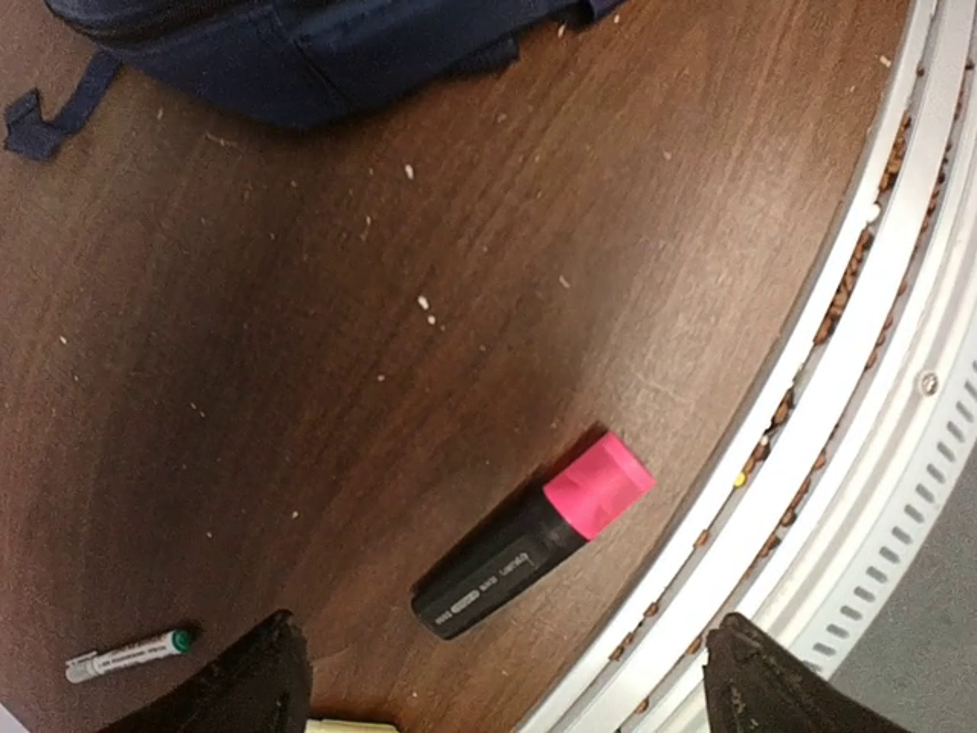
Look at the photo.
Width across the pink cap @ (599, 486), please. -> 3.2 centimetres
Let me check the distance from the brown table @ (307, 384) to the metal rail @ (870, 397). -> 23.4 centimetres
